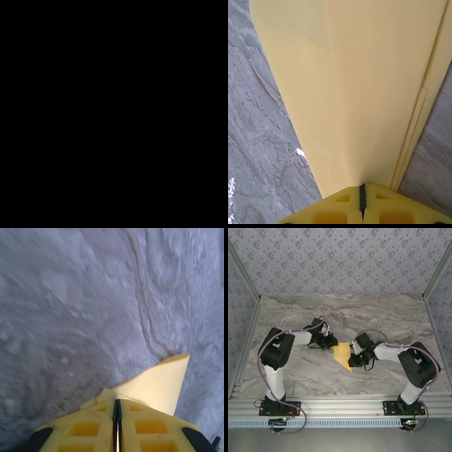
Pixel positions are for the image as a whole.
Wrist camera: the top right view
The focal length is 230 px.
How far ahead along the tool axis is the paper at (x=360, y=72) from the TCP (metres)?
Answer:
0.006
